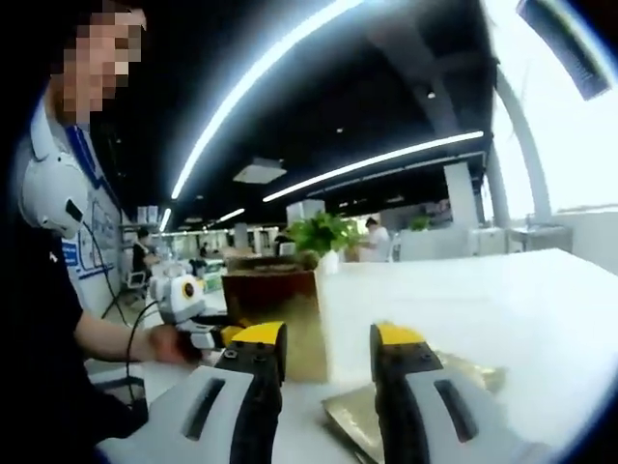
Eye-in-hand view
Q: Depth estimate for point x=178, y=141, please. Use metres.
A: Approximately 2.55 m.
Q: What's the distance to point x=466, y=132 from the camera position in metres?
A: Approximately 3.20 m.
Q: Does point x=253, y=118 or point x=174, y=298 sit farther from the camera?
A: Point x=253, y=118.
Q: Range to point x=349, y=241 in metres?
A: Approximately 1.02 m.
Q: Looking at this photo, what's the depth of point x=305, y=167 in metres?
A: Approximately 4.51 m.
Q: What's the distance from my viewpoint to point x=165, y=186 in metres?
A: Approximately 3.77 m.
